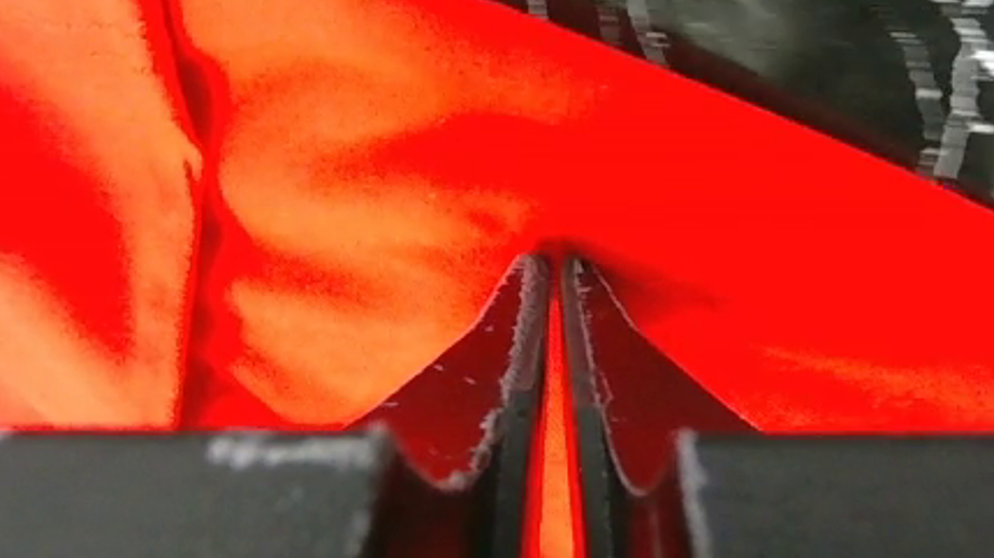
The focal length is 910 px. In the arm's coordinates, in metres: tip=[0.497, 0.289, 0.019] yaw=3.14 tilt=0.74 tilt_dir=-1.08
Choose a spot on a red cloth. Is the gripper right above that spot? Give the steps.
Red cloth: pixel (170, 163)
Where the gripper would land: (552, 280)
Error right in the image ≈ -0.075 m
Error up in the image ≈ 0.015 m
Image right, in the arm's axes = (cos(yaw), sin(yaw)) = (cos(3.14), sin(3.14)) = (-1.000, 0.002)
Image up, in the arm's axes = (-sin(yaw), cos(yaw)) = (-0.002, -1.000)
Move = error right × image right + error up × image up = -0.075 × (-1.000, 0.002) + 0.015 × (-0.002, -1.000) = (0.075, -0.015) m
Target = tip + move = (0.497, 0.289) + (0.075, -0.015) = (0.572, 0.274) m
Distance to move = √(0.075² + (-0.015)²) = 0.076 m
Lined up (within 0.02 m)? 0.076 ≥ 0.02, so no
